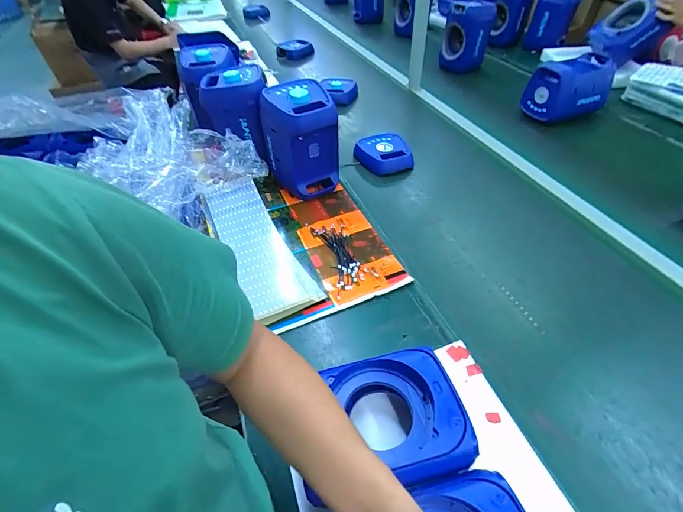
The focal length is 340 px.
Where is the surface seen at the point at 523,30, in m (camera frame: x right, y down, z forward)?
(0.727, -0.904, 1.391)

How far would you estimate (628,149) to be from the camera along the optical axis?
40.66 inches

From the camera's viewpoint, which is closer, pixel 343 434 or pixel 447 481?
pixel 343 434

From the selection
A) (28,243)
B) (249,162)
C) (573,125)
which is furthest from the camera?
(573,125)

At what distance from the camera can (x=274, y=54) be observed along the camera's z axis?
1.552 meters

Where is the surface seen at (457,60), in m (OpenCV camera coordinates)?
(0.455, -0.763, 1.354)

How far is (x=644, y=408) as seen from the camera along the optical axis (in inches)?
21.35

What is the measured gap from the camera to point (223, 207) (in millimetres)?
845

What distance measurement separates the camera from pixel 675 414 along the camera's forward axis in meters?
0.543

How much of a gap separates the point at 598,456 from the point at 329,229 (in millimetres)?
629

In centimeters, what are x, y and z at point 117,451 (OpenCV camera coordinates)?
(-11.1, 9.7, 17.0)

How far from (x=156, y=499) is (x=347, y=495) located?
154 millimetres

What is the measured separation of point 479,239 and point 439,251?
99 millimetres

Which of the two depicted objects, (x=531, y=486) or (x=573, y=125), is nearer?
(x=531, y=486)

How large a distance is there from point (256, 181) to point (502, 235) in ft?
2.025

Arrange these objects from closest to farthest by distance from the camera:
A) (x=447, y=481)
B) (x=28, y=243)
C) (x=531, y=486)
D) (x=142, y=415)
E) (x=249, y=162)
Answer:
(x=28, y=243) < (x=142, y=415) < (x=447, y=481) < (x=531, y=486) < (x=249, y=162)

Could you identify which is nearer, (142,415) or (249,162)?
(142,415)

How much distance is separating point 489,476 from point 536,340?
304 mm

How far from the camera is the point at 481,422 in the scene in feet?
1.752

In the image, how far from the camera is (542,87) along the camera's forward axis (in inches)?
41.29

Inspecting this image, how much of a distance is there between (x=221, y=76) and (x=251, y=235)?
0.379 metres

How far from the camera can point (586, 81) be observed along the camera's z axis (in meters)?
1.001

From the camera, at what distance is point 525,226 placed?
808 mm
